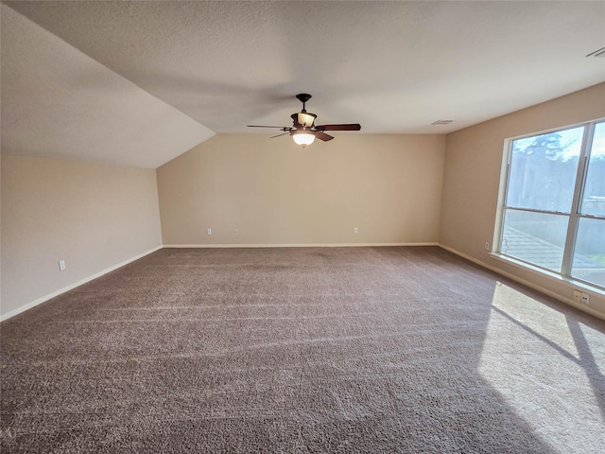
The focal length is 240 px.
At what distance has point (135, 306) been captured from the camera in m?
2.77

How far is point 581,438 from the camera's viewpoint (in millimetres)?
1337

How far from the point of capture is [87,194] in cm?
348

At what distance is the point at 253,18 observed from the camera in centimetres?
156

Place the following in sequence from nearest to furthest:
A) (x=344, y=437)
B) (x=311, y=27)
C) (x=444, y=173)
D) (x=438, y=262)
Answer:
(x=344, y=437) → (x=311, y=27) → (x=438, y=262) → (x=444, y=173)

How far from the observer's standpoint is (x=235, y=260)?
444cm

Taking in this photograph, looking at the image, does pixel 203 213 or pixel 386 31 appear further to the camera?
pixel 203 213

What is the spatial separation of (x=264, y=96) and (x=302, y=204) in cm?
266

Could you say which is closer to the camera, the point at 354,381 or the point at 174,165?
the point at 354,381

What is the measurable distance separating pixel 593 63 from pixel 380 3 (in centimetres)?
224

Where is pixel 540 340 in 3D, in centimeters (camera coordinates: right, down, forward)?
(219, 104, 217)

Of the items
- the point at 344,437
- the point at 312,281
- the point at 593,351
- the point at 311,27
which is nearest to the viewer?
the point at 344,437

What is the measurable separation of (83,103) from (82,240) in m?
1.99

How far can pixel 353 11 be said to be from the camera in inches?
58.8

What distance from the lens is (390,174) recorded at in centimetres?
523

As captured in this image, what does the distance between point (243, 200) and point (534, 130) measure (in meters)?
4.97

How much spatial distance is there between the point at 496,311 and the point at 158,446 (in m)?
3.29

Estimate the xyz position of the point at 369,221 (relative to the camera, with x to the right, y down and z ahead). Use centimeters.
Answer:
(153, -12, 540)

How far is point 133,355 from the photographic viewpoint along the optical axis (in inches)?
78.3

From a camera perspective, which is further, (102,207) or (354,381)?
(102,207)

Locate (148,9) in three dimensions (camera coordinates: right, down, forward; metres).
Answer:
(-0.96, -1.35, 1.47)

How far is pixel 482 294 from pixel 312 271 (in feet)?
7.66

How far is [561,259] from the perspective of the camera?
300 centimetres
